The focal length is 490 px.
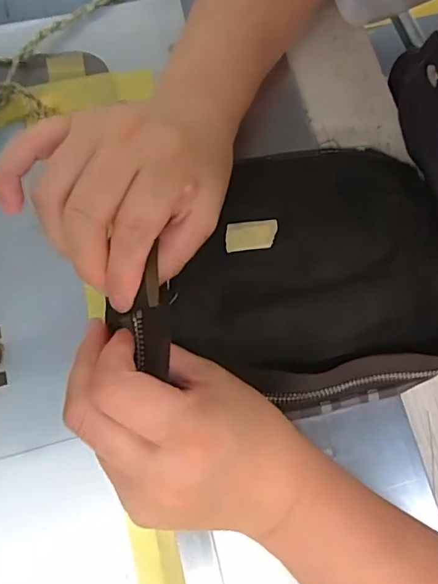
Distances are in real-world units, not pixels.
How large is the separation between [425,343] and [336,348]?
0.180ft

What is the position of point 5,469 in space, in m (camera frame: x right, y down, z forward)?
(-0.116, 0.095, 0.289)

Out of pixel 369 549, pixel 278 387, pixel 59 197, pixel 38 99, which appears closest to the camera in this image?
pixel 59 197

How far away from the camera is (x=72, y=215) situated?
195 mm

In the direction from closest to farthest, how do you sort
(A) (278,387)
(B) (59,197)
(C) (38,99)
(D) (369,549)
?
(B) (59,197)
(D) (369,549)
(A) (278,387)
(C) (38,99)

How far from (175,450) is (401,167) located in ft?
0.751

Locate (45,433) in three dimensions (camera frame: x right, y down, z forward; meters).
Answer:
(-0.096, 0.077, 0.292)

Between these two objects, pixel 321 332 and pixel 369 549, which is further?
pixel 321 332

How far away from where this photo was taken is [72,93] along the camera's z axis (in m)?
0.327

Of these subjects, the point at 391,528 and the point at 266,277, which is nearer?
the point at 391,528

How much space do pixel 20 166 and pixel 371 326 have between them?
0.208 m

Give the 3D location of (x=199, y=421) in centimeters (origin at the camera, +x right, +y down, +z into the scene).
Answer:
(-0.7, 4.8, 19.6)

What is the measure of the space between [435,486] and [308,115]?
0.249 meters

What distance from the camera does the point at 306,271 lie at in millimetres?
303

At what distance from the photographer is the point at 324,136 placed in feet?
1.102

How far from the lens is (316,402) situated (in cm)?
28.5

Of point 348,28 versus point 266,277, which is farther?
point 348,28

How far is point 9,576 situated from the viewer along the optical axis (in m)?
0.281

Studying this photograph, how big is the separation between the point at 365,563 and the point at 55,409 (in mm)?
179

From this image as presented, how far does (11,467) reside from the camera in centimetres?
28.9

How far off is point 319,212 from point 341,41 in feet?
0.482

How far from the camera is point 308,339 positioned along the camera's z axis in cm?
29.2

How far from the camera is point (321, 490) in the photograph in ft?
0.764
